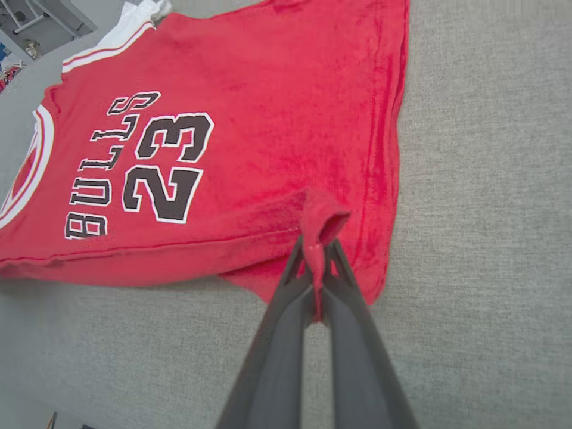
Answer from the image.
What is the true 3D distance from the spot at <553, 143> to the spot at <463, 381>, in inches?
About 5.1 in apart.
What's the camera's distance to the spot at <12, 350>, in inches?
Somewhere near 11.4 in.
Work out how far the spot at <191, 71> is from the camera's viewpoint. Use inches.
I'd estimate 10.8 in.
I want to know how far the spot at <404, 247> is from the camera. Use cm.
Approximately 15.8 cm.
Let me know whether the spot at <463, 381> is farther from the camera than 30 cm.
no
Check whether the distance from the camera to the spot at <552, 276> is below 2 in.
no
